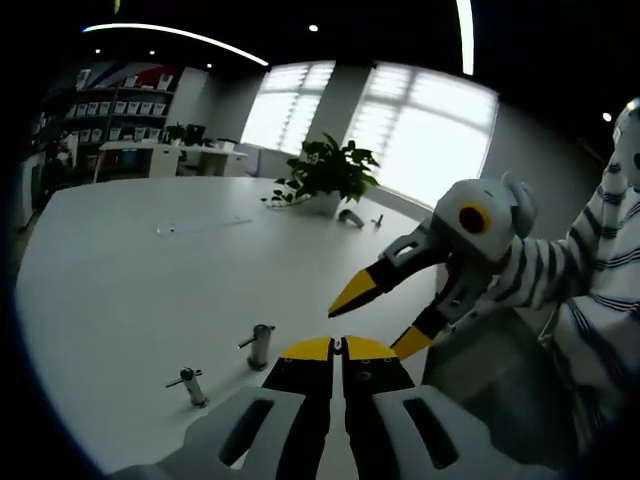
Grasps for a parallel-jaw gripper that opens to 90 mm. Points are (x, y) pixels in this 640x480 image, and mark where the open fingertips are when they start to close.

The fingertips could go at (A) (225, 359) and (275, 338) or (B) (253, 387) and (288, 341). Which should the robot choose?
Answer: A

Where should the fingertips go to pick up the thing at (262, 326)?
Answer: [[229, 347], [279, 352]]

